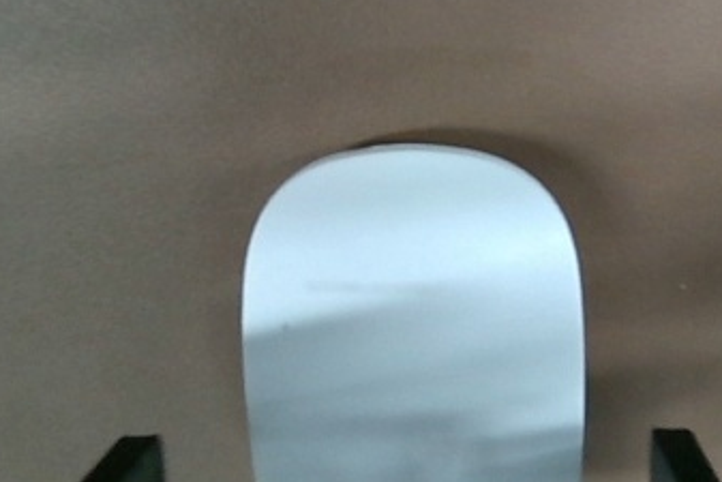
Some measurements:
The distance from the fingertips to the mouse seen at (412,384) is 1.1 in.
